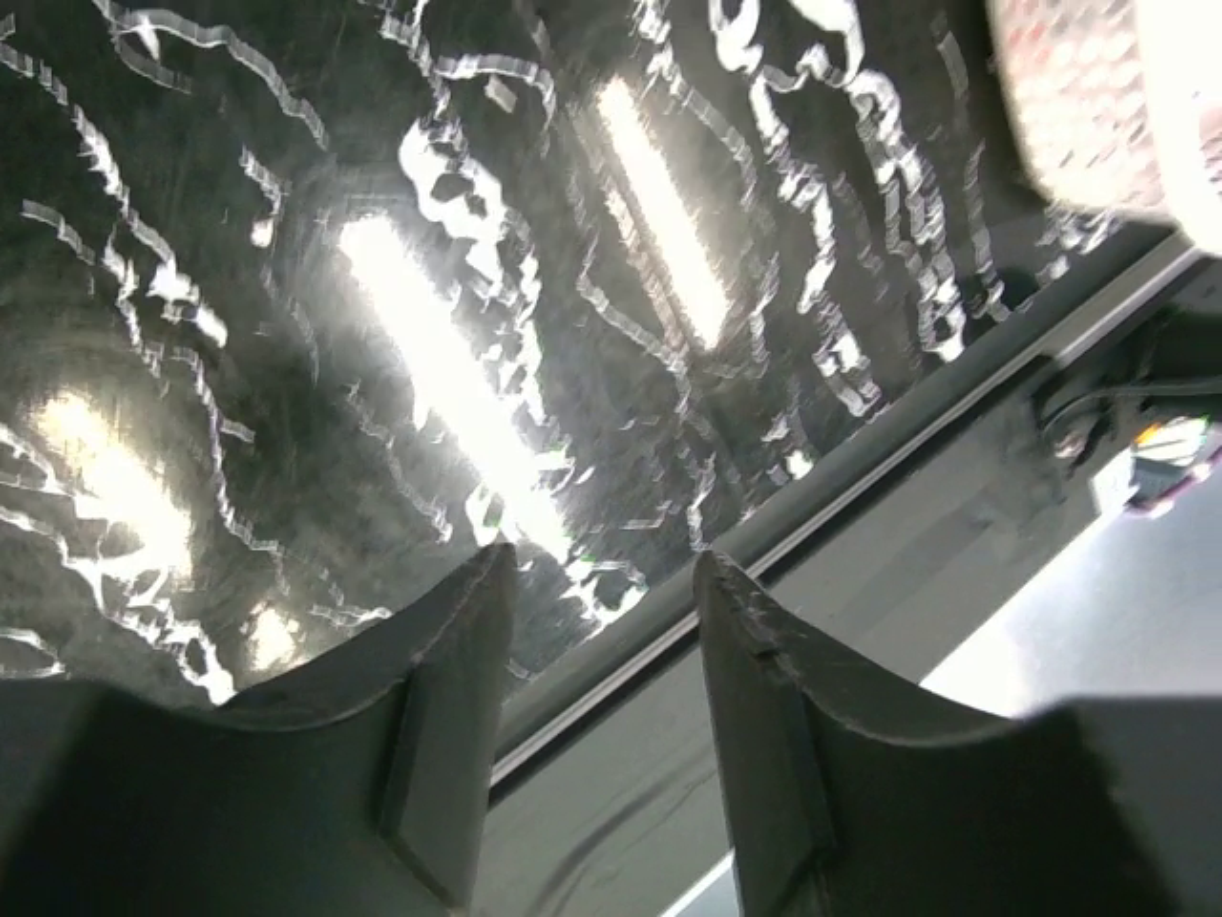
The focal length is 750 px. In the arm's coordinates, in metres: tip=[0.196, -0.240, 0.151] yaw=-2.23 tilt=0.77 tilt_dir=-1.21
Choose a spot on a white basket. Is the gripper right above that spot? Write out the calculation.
White basket: at (1114, 81)
Spot straight below the gripper: (435, 439)
Offset right in the image: about 0.255 m
Offset up in the image: about 0.137 m
Image right, in the arm's axes = (cos(yaw), sin(yaw)) = (cos(-2.23), sin(-2.23)) = (-0.612, -0.790)
Image up, in the arm's axes = (-sin(yaw), cos(yaw)) = (0.790, -0.612)
Move = offset right * image right + offset up * image up = 0.255 * (-0.612, -0.790) + 0.137 * (0.790, -0.612) = (-0.048, -0.285) m
Target = tip + move = (0.196, -0.240) + (-0.048, -0.285) = (0.148, -0.525) m
Distance to move = sqrt((-0.048)^2 + (-0.285)^2) = 0.289 m
Lined up (within 0.02 m)? 0.289 >= 0.02, so no
